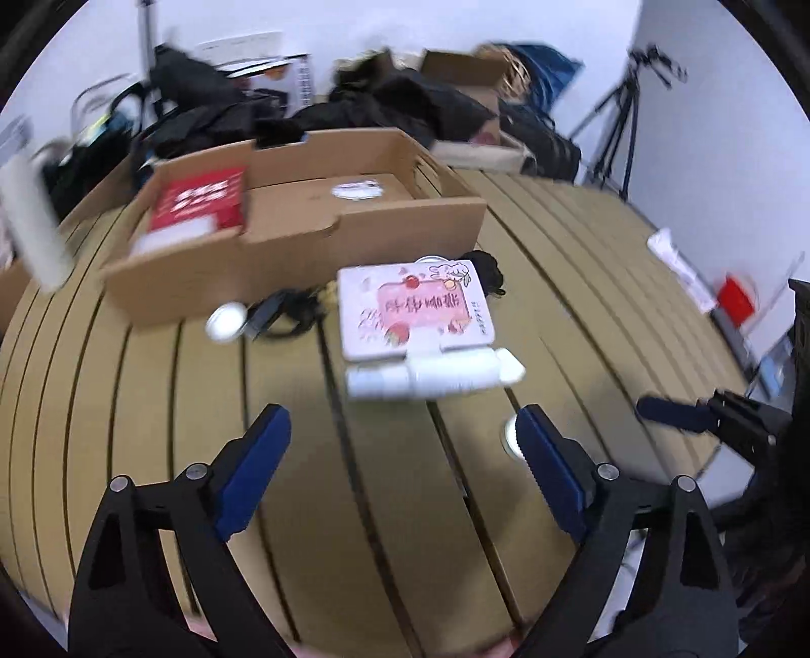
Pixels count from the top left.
For my depth test, please say which of the white cap at x=226, y=322 and the red box at x=199, y=199 is the farther object.
A) the red box
B) the white cap
Answer: A) the red box
Give me the width of the white bottle at x=430, y=377, please.
A) 3 cm
B) 1 cm
Answer: A) 3 cm
So how far away from us is the open cardboard box at x=304, y=238 in this picture?
A) 5 cm
B) 20 cm
C) 10 cm
Answer: B) 20 cm
which is nearer, the white bottle at x=430, y=377 or the pink-and-white flat box at x=414, y=311
A) the white bottle
B) the pink-and-white flat box
Answer: A) the white bottle
